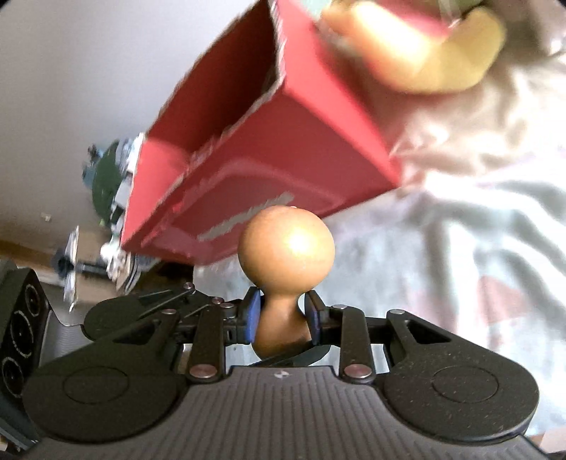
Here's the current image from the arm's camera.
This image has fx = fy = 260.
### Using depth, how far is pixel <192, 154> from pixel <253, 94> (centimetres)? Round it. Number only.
15

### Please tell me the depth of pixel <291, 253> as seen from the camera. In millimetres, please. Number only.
105

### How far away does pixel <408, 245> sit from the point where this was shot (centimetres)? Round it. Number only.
17

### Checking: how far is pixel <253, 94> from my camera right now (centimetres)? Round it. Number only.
29

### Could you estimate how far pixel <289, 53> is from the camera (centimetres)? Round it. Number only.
12

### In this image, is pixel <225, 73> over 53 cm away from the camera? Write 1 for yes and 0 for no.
0

